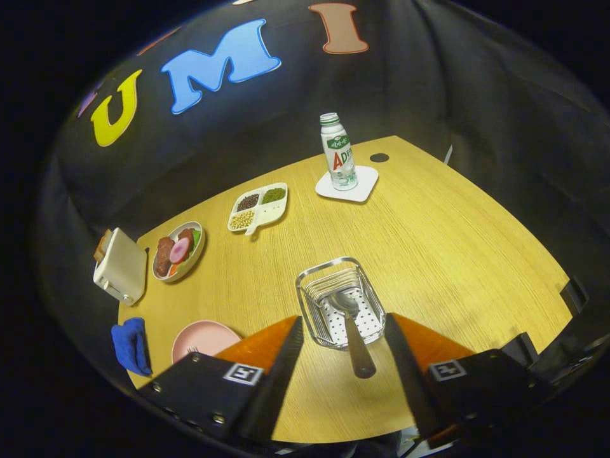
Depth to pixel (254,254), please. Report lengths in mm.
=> About 410 millimetres from the camera.
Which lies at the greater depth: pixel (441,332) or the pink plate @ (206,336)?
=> Probably the pink plate @ (206,336).
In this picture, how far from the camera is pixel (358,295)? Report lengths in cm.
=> 26.7 centimetres.
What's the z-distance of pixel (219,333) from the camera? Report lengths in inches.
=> 11.0 inches, roughly.
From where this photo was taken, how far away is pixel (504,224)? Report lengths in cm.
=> 24.2 centimetres or so.
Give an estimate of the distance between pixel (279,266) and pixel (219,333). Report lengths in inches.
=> Around 6.9 inches, point to point.
